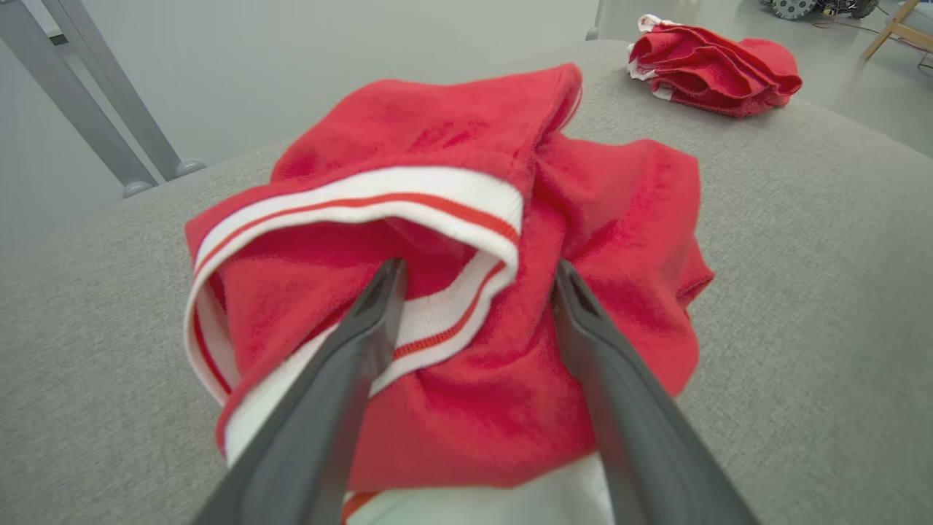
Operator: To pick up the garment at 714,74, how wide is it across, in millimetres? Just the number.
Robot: 63
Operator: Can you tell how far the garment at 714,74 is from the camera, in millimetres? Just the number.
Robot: 306
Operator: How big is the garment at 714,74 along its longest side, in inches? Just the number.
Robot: 5.8
